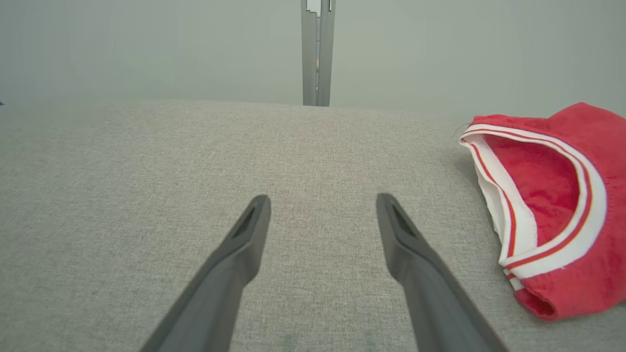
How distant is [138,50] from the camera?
692 millimetres

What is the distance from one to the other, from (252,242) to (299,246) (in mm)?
127

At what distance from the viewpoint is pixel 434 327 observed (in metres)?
0.061

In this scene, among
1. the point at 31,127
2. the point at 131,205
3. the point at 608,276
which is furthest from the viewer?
the point at 31,127

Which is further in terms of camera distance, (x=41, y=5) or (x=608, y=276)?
(x=41, y=5)

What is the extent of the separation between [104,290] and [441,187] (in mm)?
293

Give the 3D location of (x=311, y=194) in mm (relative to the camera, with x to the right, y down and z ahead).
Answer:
(-1, 18, 252)

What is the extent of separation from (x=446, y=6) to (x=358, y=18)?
7.59 inches

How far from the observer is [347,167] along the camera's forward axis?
0.286 meters

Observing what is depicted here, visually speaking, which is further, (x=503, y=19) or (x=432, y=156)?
(x=503, y=19)

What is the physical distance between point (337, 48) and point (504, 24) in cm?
37.9

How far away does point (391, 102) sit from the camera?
2.390 ft

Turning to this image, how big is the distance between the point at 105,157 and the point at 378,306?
317mm

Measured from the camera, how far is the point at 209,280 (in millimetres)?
70

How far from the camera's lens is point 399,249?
81 mm

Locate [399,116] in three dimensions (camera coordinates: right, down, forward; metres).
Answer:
(0.135, -0.093, 0.422)

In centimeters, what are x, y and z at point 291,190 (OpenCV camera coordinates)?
(-2.0, 1.4, 25.5)

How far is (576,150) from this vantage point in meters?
0.213

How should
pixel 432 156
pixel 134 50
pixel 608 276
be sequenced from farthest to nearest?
1. pixel 134 50
2. pixel 432 156
3. pixel 608 276

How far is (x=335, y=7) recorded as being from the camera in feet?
2.012

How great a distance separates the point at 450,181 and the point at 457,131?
0.134 meters

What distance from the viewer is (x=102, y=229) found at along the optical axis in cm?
21.5

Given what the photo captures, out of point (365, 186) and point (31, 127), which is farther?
point (31, 127)
